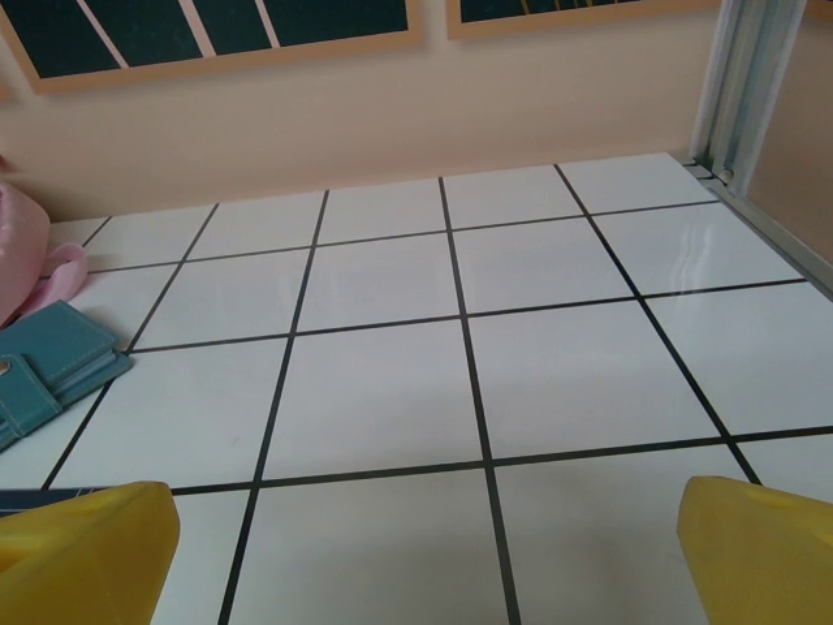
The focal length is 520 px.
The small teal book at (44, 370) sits 0.275 m from the gripper's fingertips.
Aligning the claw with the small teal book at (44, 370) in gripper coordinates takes 0.205 m left and 0.077 m down.
